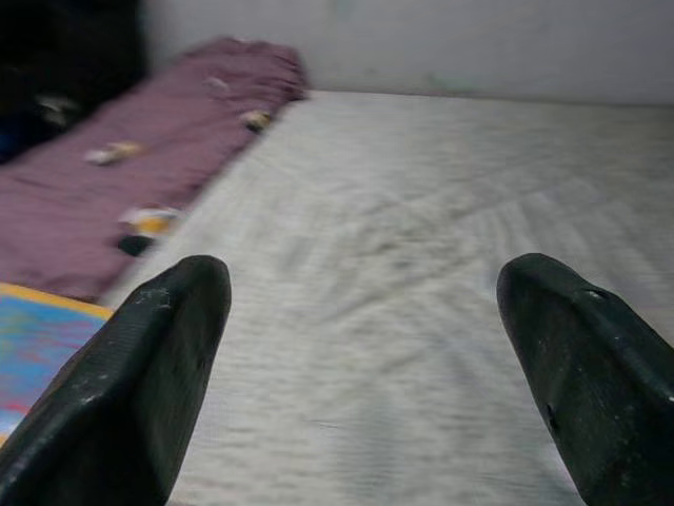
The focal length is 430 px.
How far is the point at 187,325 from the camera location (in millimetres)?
76

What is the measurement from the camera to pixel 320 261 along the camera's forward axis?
0.590 m

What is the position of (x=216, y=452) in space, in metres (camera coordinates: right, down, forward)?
(-0.104, 0.167, 0.360)

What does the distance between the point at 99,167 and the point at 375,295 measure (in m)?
0.632

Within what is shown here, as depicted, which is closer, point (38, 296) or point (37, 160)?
point (38, 296)

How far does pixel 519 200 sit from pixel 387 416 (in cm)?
51.6

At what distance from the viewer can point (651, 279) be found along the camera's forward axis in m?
0.561

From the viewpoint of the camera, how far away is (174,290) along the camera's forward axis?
0.076m

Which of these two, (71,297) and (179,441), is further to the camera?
(71,297)

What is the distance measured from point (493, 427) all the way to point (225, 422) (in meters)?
0.238

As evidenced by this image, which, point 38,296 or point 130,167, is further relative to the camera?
point 130,167

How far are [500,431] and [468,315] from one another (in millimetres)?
150

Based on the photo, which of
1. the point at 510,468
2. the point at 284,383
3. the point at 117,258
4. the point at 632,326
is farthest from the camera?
the point at 117,258

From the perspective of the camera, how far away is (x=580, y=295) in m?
0.073

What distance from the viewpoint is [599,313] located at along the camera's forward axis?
68 mm

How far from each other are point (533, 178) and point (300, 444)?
694 millimetres

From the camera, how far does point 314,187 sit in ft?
2.592

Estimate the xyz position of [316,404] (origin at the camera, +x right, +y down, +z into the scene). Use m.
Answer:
(-0.022, 0.140, 0.399)

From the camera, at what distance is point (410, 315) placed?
50.0 cm

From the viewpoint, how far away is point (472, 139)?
3.313ft

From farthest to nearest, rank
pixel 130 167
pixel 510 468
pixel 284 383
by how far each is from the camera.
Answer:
1. pixel 130 167
2. pixel 284 383
3. pixel 510 468

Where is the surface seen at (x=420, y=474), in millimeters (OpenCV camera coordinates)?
(65, 177, 343)

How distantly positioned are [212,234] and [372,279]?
260mm
